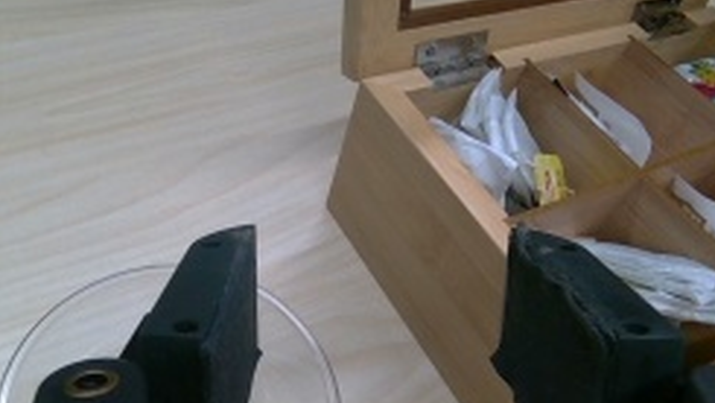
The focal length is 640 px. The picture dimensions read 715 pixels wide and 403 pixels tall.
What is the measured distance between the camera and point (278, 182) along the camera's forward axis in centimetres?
30.4

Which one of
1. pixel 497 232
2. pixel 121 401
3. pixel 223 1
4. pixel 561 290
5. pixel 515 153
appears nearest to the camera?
pixel 121 401

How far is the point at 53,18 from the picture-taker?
35.0 cm

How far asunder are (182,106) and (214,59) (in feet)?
0.14

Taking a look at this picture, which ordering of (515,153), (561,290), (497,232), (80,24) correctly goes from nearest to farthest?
(561,290), (497,232), (515,153), (80,24)

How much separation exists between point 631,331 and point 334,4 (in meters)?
0.37

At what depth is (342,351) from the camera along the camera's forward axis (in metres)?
0.25

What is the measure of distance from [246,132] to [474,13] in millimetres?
124

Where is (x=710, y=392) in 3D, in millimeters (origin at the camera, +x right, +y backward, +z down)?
(38, -68, 20)

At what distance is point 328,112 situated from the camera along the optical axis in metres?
0.35

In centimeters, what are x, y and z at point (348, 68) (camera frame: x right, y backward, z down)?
(-0.4, -25.2, -5.1)

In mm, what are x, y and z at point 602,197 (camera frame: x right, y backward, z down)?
(90, -239, -1)

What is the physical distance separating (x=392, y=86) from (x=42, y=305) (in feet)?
0.52

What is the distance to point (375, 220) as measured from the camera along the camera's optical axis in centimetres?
26.5

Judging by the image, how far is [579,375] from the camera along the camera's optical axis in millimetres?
80

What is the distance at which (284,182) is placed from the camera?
30.5cm

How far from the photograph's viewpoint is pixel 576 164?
264 millimetres

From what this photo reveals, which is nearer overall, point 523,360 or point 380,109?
point 523,360

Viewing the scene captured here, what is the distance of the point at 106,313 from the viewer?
0.14m

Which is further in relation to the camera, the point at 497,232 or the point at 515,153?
the point at 515,153

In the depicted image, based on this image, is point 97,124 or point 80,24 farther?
point 80,24

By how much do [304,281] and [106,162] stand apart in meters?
0.11
